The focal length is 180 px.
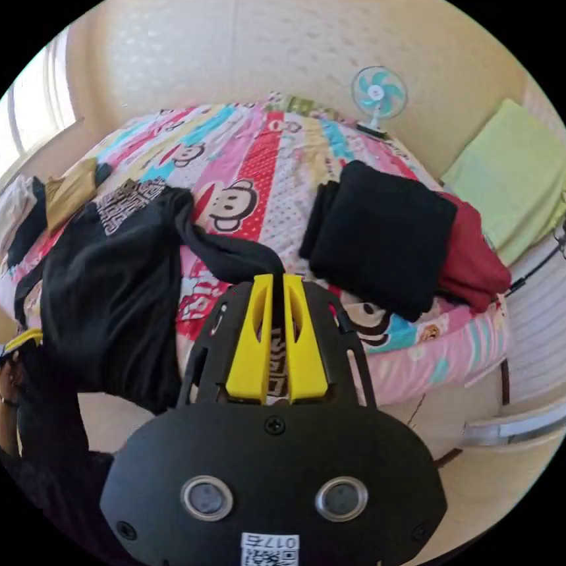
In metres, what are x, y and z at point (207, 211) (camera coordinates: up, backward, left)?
(0.169, -0.397, 0.177)

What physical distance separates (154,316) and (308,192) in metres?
0.462

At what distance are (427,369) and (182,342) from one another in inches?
17.76

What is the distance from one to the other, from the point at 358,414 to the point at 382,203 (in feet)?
1.261

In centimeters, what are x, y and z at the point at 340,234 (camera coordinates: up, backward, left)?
(8.4, -30.7, -10.0)

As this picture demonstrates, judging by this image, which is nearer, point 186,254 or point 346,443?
point 346,443

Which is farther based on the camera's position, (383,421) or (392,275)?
(392,275)

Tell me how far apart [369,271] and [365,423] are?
0.290 m

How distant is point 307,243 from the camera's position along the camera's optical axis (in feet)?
1.135

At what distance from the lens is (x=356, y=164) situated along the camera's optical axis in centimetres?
42.0

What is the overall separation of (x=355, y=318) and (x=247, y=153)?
62.0 centimetres

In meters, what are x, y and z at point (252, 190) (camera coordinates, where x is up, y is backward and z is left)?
(0.242, -0.445, 0.078)

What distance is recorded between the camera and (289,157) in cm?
54.4

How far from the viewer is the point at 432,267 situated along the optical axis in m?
0.272

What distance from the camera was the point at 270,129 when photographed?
0.701 metres

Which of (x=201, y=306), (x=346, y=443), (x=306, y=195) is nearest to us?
(x=346, y=443)

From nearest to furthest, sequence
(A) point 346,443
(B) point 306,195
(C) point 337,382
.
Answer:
(A) point 346,443
(C) point 337,382
(B) point 306,195

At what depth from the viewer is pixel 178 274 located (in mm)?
300

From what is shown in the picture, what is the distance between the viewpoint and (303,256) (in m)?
0.353

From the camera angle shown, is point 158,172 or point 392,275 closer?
point 392,275

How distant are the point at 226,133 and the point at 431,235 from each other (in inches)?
34.13

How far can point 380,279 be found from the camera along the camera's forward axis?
0.296m

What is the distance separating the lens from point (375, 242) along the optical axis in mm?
300
